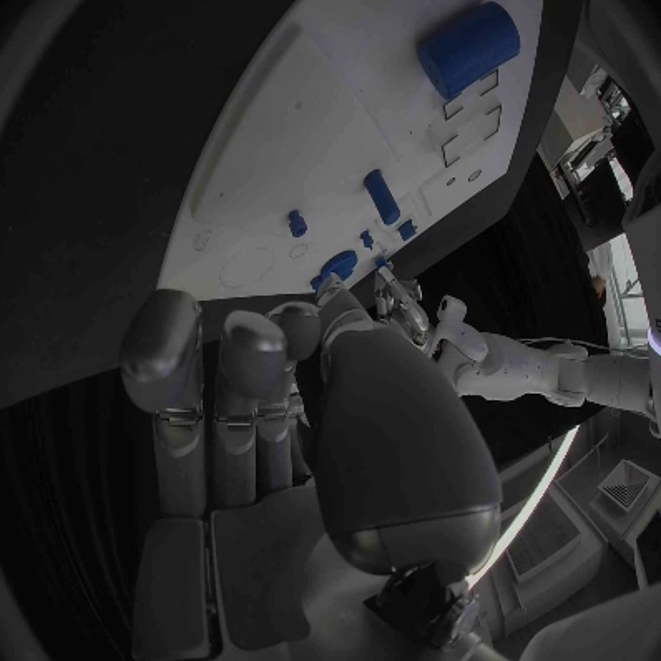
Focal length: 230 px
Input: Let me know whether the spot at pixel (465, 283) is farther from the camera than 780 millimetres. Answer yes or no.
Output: Yes.
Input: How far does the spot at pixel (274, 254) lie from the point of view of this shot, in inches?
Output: Approx. 9.2 inches.
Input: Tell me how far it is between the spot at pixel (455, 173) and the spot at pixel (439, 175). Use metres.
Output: Approx. 0.029 metres.
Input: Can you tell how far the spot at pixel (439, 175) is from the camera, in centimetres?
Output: Approx. 23.0 centimetres.
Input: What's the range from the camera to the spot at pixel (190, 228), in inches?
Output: Approx. 5.5 inches.
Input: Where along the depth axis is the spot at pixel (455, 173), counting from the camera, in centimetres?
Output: Approx. 23.4 centimetres.
